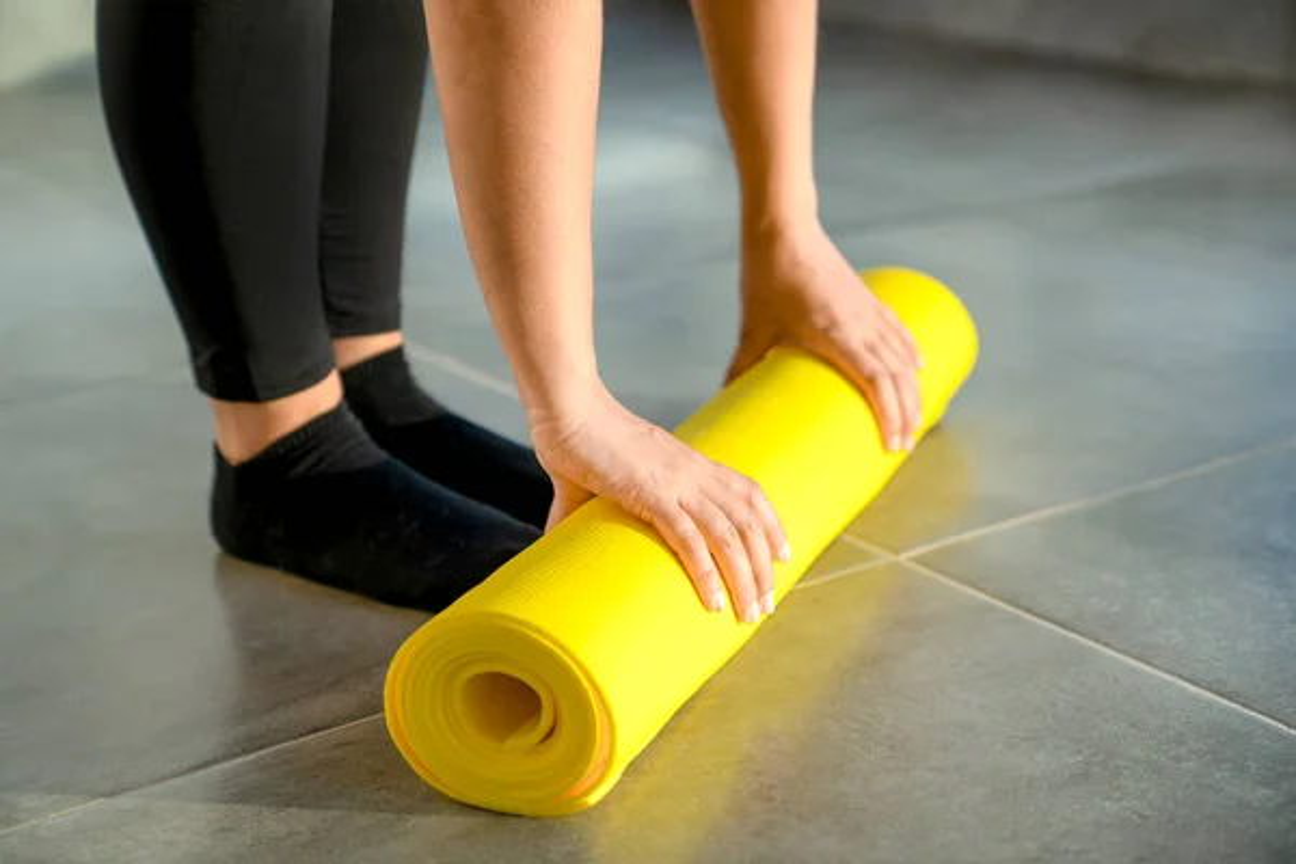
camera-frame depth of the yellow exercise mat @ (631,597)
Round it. 1.76 m
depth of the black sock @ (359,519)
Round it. 2.08 m
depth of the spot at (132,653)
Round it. 1.99 m
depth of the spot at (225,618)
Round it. 2.05 m
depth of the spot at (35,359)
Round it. 2.71 m
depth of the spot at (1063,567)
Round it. 2.09 m
